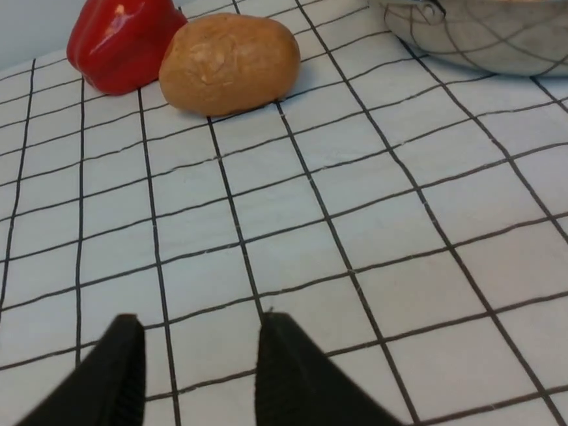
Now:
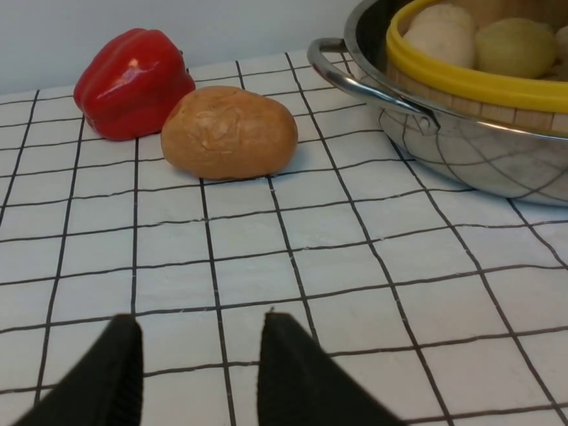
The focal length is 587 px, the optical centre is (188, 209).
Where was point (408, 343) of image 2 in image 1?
[441, 245]
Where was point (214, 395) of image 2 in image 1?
[249, 327]
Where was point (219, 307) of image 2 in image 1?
[243, 241]
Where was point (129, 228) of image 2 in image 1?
[144, 180]
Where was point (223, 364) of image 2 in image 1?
[254, 296]
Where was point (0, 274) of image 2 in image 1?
[26, 246]
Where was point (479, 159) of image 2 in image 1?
[494, 40]
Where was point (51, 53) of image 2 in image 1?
[39, 18]
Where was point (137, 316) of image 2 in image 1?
[163, 264]
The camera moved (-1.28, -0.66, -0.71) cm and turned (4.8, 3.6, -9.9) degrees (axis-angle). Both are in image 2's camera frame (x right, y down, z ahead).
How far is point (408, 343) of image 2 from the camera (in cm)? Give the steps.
Match in image 1: (441, 245)
Lens distortion: small
Corrected for the turn = (441, 245) rotated by (-4.8, -3.6, 9.9) degrees = (387, 332)
Disparity in x = 387 - 408 = -21 px
Pixels from centre = 387 - 188 = 199 px
Depth = (focal length * move right - pixels from centre * move ahead) / disparity = (587 * (-1.28) - 199 * (-0.71)) / (-21) = (-751.36 - (-141.29)) / (-21) = -610.07 / (-21) = 29.1 cm
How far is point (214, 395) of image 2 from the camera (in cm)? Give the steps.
Match in image 1: (249, 327)
Lens distortion: small
Corrected for the turn = (249, 327) rotated by (-4.8, -3.6, 9.9) degrees = (187, 384)
Disparity in x = 187 - 214 = -27 px
Pixels from centre = 187 - 188 = -1 px
Depth = (focal length * move right - pixels from centre * move ahead) / disparity = (587 * (-1.28) - (-1) * (-0.71)) / (-27) = (-751.36 - 0.71) / (-27) = -752.07 / (-27) = 27.9 cm
